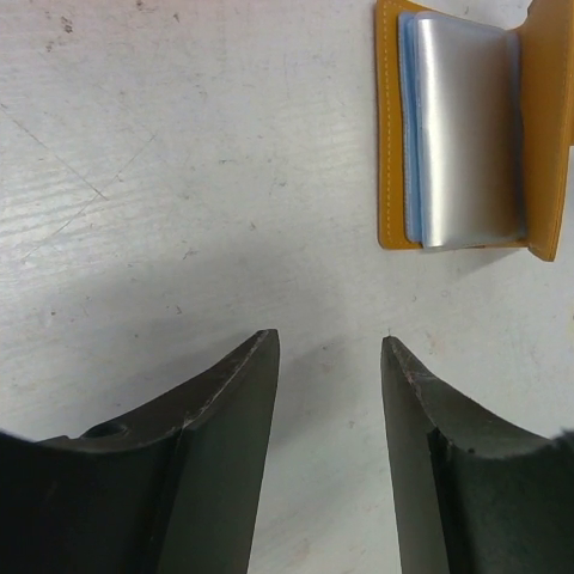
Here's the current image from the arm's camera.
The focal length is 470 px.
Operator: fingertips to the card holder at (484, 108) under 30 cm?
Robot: Yes.
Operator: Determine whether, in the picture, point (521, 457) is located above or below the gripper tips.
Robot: Below.
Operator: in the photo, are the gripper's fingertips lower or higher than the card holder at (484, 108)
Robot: Lower.
